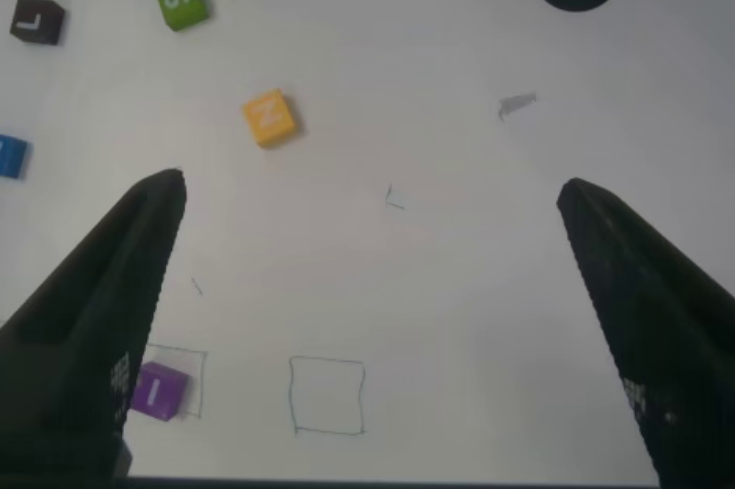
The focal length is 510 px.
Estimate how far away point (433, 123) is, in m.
0.350
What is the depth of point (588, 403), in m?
0.320
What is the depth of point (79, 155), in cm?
37.4
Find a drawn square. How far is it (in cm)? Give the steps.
Position in the image: (326, 380)
Opposite edges: (326, 432), (328, 359)
Span in the image = sqrt((328 - 326)^2 + (432 - 359)^2) = 73 px
Actual span ≈ 4.8 cm
Distance = focal length * actual span / span in the image = 510 * 4.8 / 73 = 33.5 cm
